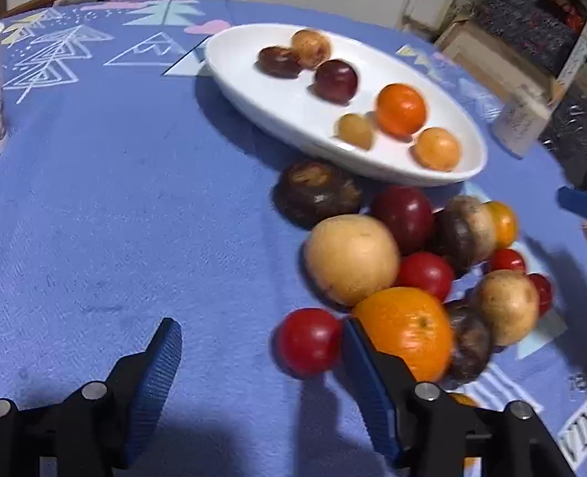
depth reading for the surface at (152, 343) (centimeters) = 9.3
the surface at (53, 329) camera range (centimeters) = 11.1
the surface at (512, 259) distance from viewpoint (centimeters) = 19.0
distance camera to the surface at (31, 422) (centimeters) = 5.6
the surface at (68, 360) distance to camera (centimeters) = 10.6
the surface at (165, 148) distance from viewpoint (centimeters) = 19.6
